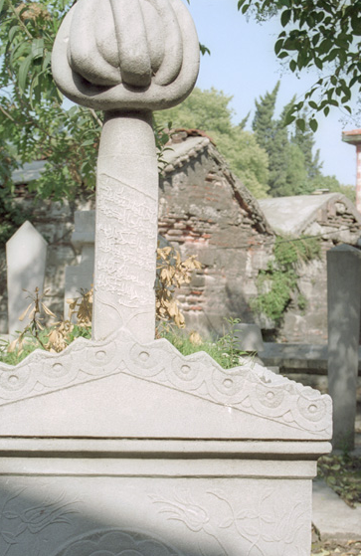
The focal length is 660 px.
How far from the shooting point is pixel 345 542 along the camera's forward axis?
13.5ft

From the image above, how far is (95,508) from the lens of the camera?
2.23m

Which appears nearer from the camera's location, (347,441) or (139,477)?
(139,477)

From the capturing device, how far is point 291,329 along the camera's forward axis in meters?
13.6

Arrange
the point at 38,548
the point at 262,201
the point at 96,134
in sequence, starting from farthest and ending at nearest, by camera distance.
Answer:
the point at 262,201
the point at 96,134
the point at 38,548

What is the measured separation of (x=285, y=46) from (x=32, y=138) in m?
3.30

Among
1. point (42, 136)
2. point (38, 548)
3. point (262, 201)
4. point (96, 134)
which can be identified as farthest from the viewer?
point (262, 201)

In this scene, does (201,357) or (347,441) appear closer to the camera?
(201,357)

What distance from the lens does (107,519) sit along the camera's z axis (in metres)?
2.23

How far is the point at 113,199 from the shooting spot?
2.52m

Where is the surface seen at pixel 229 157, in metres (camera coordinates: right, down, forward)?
(2.45, -6.06, 33.20)

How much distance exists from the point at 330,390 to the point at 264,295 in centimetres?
712

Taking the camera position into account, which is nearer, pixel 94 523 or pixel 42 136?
pixel 94 523

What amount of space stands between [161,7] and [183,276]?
121cm

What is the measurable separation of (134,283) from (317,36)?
335 centimetres

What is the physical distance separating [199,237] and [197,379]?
1025cm

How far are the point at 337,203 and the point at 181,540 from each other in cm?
1398

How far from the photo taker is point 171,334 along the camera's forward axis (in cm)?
301

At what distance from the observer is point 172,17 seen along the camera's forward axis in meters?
2.52

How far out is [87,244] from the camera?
6.12 metres

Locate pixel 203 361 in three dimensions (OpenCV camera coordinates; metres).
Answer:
(0.08, 0.28, 2.25)

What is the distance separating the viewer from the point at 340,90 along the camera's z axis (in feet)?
17.8

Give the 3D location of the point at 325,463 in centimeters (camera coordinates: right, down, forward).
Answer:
(127, 162, 584)
